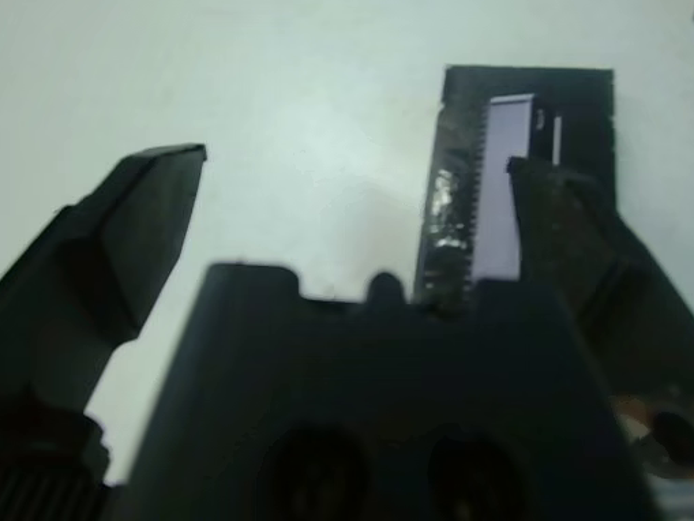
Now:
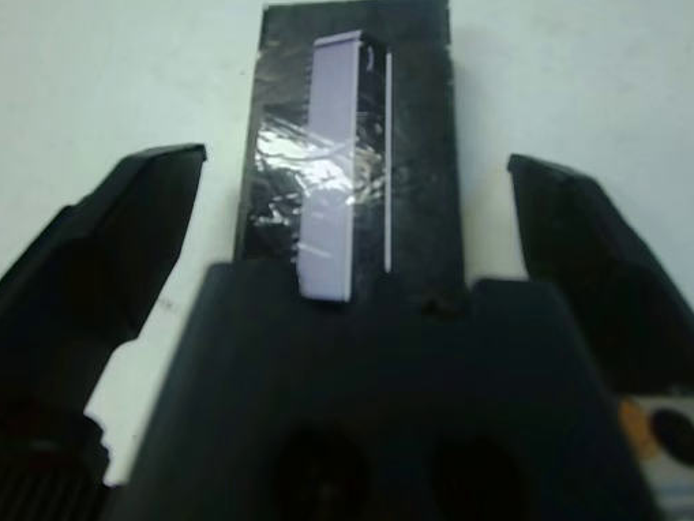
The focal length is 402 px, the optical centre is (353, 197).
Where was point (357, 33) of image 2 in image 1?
[530, 96]
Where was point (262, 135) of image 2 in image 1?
[441, 173]
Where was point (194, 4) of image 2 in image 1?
[367, 49]
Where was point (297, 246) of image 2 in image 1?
[471, 266]
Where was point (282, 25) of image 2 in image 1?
[462, 83]
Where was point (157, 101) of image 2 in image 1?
[333, 127]
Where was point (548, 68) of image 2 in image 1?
[691, 138]
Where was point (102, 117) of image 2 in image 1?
[287, 135]
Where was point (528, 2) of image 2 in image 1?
[675, 76]
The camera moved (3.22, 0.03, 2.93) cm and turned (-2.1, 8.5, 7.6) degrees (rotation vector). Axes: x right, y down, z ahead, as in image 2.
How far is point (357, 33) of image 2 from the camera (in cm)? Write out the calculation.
Same point in image 1: (530, 96)
Lens distortion: small
With the camera's turn undone = (530, 96) rotated by (2.1, -8.5, -7.6) degrees = (449, 68)
Shift in x = 449 - 357 = 92 px
Pixels from centre = 449 - 353 = 96 px
Depth = (focal length · move right - pixels from centre · move ahead) / shift = (402 · 3.22 - 96 · 2.93) / 92 = (1294.44 - 281.28) / 92 = 1013.16 / 92 = 11.0 cm
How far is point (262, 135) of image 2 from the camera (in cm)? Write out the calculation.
Same point in image 1: (441, 173)
Lens distortion: small
With the camera's turn undone = (441, 173) rotated by (2.1, -8.5, -7.6) degrees = (376, 151)
Shift in x = 376 - 262 = 114 px
Pixels from centre = 376 - 353 = 23 px
Depth = (focal length · move right - pixels from centre · move ahead) / shift = (402 · 3.22 - 23 · 2.93) / 114 = (1294.44 - 67.39) / 114 = 1227.05 / 114 = 10.8 cm
